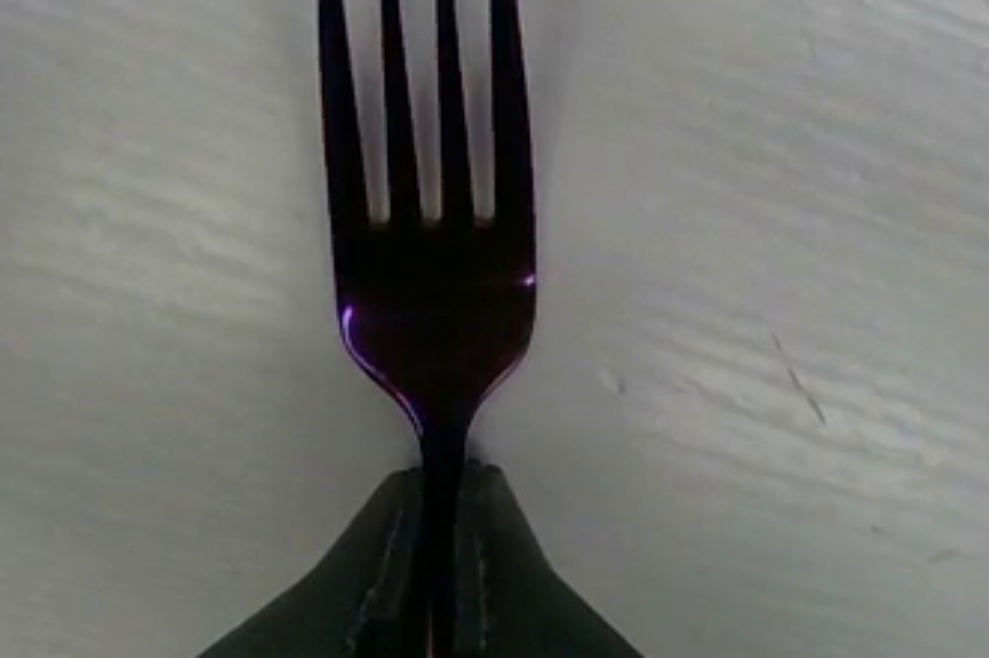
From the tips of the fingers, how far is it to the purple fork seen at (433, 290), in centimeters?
3.0
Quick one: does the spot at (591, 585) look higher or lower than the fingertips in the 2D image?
lower
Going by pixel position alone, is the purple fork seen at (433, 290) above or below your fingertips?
above
